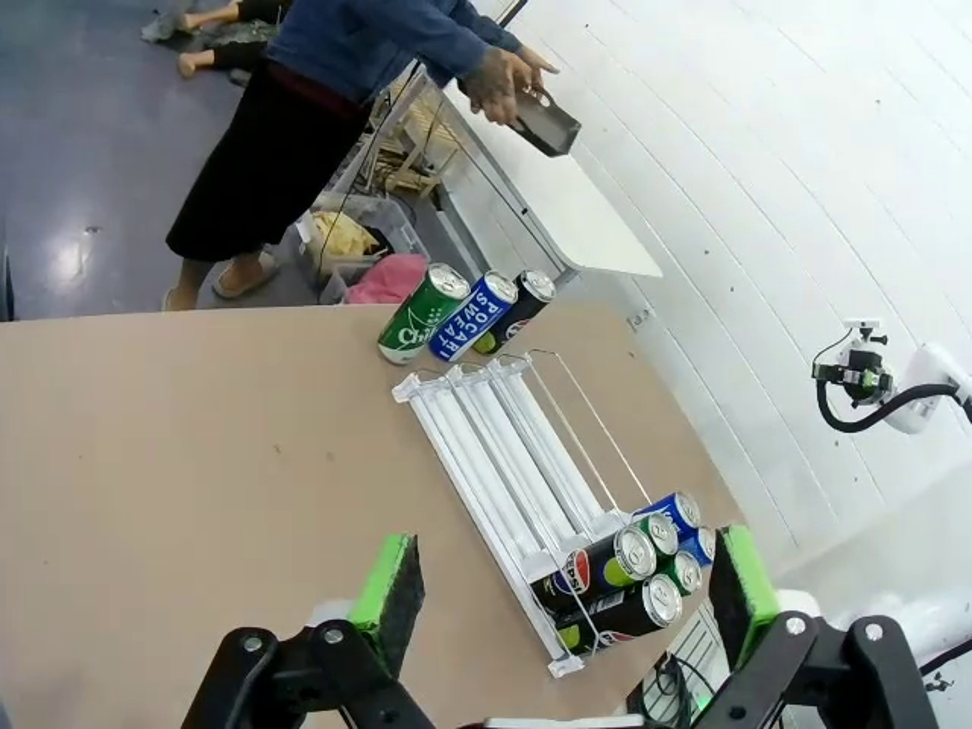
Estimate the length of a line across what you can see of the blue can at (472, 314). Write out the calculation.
True size: about 13.8 cm
Edges: (434, 353), (508, 279)
Size in the image = sqrt((508 - 434)^2 + (353 - 279)^2) = 105 px
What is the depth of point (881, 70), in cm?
139.7
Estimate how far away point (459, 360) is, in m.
0.747
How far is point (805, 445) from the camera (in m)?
1.714
